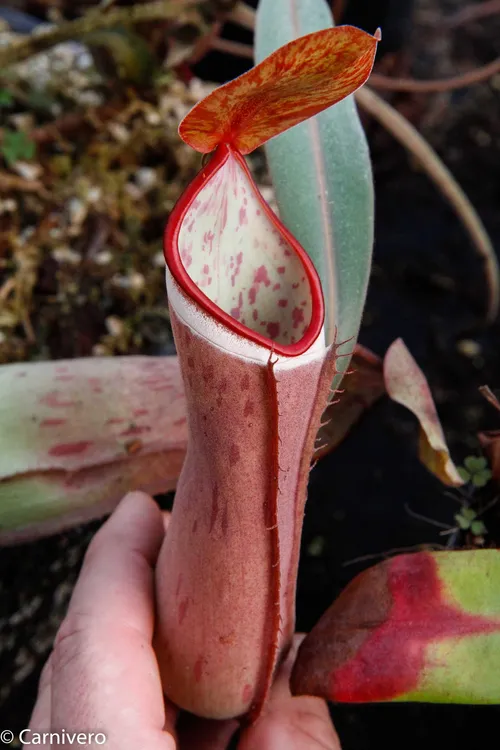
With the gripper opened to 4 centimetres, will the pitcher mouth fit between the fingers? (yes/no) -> yes
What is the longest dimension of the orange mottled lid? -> The object referred to as the orange mottled lid is roughly 4.0 centimetres long.
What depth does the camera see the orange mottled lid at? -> The orange mottled lid lies at roughly 17.8 centimetres from the camera.
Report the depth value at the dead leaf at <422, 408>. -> Relative to the camera, the dead leaf at <422, 408> sits at a depth of 24.2 centimetres.
